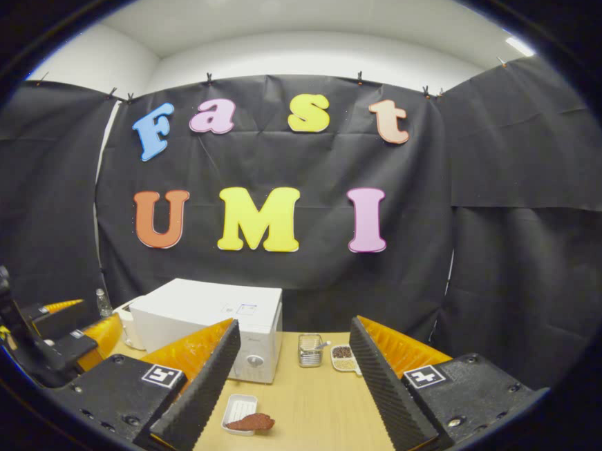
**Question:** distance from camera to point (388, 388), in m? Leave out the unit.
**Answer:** 0.063

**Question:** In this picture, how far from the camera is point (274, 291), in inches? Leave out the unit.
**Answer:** 27.8

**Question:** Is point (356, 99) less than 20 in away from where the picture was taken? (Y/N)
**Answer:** N

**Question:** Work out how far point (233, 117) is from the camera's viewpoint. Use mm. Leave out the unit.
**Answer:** 922

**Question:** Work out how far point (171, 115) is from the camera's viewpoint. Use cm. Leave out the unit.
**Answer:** 88.7

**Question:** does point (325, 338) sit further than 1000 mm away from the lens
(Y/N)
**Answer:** N

